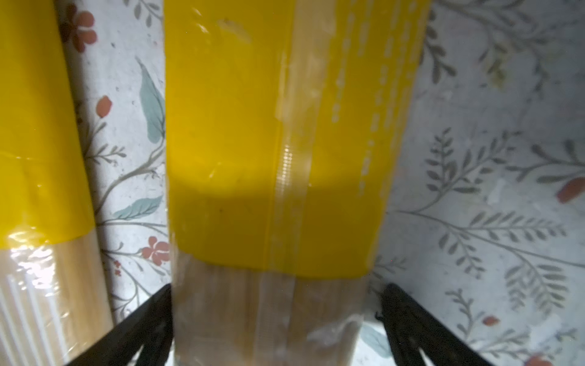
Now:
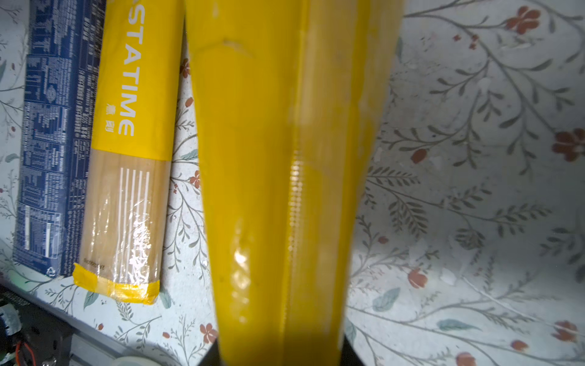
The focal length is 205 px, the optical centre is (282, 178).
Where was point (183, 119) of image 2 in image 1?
[101, 143]
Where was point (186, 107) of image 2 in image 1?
[99, 118]
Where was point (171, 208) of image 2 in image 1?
[118, 298]
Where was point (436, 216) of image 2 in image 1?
[584, 283]
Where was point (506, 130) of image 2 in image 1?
out of view
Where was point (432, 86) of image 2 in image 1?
out of view
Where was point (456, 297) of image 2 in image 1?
out of view
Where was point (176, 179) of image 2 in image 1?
[116, 253]
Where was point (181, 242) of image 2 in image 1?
hidden
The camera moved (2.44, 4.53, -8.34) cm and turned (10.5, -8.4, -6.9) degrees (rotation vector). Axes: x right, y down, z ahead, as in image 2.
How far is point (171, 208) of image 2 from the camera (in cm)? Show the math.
Match in image 1: (118, 298)
Lens distortion: small, but non-square pixels can throw off triangulation
Depth by eye ≈ 19.5 cm
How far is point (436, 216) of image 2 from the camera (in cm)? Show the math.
Match in image 1: (584, 283)
Lens distortion: small, but non-square pixels can throw off triangulation
Depth by eye ≈ 14.0 cm
